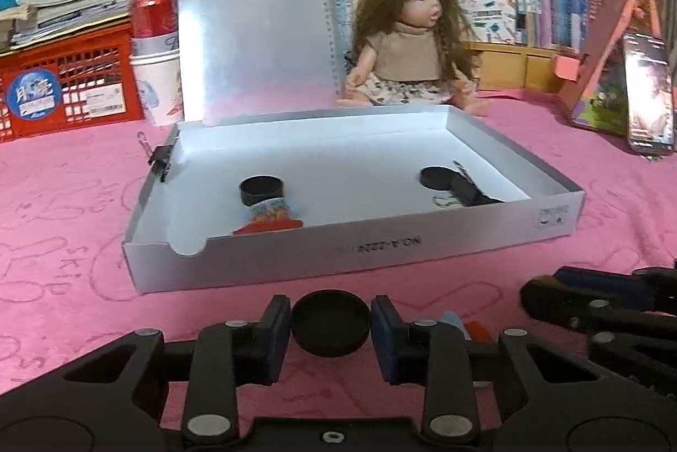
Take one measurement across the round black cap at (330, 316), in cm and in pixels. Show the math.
True size ~ 2.9 cm
Endpoints: (330, 289), (330, 357)
Apparent size = 357 - 289 = 68 px
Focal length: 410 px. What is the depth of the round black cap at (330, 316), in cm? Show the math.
Distance from the camera = focal length * true size / apparent size = 410 * 2.9 / 68 = 17.5 cm
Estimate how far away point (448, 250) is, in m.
0.246
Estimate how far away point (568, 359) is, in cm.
7.5
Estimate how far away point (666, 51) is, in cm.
40.8
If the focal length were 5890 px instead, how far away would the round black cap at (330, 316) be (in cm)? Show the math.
Distance from the camera = focal length * true size / apparent size = 5890 * 2.9 / 68 = 251.2 cm
